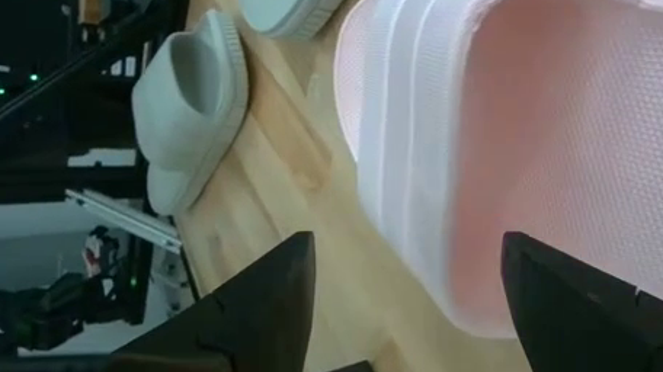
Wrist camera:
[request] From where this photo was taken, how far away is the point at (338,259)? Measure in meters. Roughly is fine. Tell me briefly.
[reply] The point at (338,259) lies at roughly 0.28 meters from the camera.
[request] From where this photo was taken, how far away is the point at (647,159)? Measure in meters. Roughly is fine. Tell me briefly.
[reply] The point at (647,159) lies at roughly 0.13 meters from the camera.
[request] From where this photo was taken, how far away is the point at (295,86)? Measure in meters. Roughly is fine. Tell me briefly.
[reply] The point at (295,86) lies at roughly 0.31 meters from the camera.
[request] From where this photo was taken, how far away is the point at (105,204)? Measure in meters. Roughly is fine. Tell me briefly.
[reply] The point at (105,204) lies at roughly 0.60 meters from the camera.
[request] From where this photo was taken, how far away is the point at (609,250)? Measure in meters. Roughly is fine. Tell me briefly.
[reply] The point at (609,250) lies at roughly 0.14 meters from the camera.
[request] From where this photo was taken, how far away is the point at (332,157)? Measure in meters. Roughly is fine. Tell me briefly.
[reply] The point at (332,157) lies at roughly 0.28 meters from the camera.
